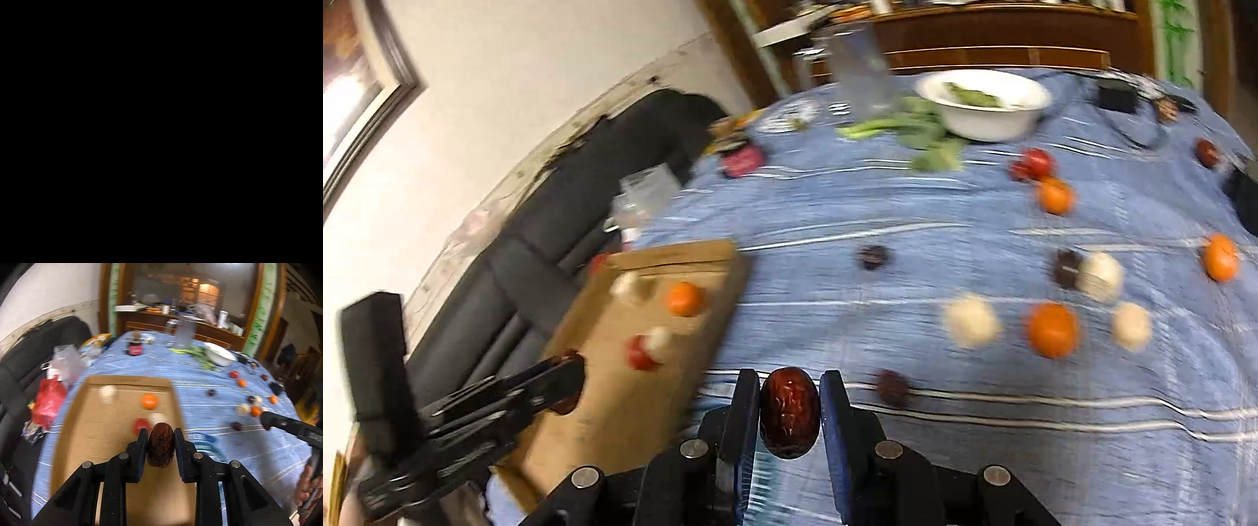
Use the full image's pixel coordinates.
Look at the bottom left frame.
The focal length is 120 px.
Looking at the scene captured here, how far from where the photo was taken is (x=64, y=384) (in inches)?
21.64

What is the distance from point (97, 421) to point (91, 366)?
0.214 metres

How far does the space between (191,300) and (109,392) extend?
3.850 ft

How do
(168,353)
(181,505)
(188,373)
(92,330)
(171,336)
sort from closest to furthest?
(181,505)
(188,373)
(168,353)
(171,336)
(92,330)

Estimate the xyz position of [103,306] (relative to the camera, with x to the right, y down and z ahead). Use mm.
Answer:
(-634, -1012, 967)

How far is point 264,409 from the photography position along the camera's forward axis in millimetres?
295

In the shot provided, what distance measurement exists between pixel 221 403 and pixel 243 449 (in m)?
0.138

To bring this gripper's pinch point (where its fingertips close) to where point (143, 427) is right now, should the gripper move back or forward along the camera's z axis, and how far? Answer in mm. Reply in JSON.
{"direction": "forward", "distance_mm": 67}

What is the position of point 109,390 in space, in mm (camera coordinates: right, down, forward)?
(-102, -16, 233)

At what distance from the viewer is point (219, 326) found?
82.8cm

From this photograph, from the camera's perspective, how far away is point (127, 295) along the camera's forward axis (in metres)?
0.924

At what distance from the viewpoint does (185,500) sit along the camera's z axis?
0.454ft

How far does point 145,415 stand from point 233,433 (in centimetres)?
20.0

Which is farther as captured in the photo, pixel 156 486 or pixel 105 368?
pixel 105 368

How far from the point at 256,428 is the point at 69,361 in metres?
0.839

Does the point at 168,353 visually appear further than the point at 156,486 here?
Yes

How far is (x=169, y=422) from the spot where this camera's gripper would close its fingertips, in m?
0.114

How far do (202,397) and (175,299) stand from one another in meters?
1.047

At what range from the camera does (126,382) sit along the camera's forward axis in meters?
0.273

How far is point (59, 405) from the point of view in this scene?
453 mm

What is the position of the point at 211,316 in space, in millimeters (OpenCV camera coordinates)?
(414, -685, 799)

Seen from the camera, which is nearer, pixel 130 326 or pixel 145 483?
pixel 145 483

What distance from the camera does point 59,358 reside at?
1.501ft

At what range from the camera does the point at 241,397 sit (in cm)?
33.8

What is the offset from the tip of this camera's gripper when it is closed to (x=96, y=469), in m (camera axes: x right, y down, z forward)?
(-0.044, 0.013, -0.065)

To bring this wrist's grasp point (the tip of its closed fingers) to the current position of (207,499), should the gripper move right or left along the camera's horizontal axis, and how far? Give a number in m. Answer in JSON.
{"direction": "right", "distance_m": 0.022}

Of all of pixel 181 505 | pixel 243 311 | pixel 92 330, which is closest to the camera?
pixel 181 505
